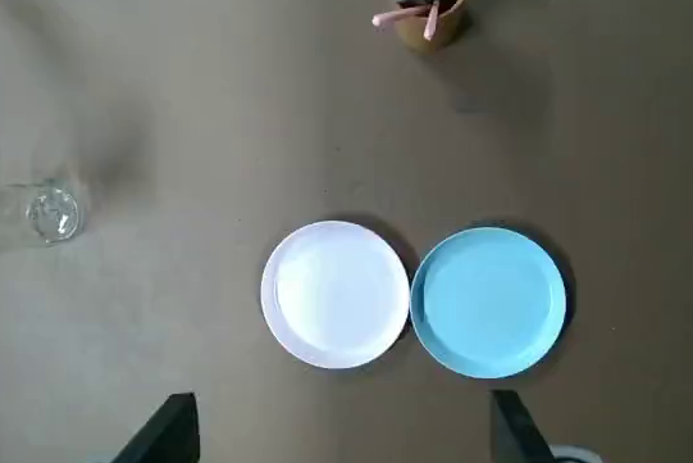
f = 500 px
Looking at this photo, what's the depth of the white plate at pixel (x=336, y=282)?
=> Its depth is about 61.9 cm.
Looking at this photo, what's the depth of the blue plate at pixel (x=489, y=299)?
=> Its depth is about 60.1 cm.
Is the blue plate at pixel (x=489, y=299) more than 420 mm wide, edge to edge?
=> Nope.
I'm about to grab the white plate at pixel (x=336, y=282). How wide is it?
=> 18.3 cm
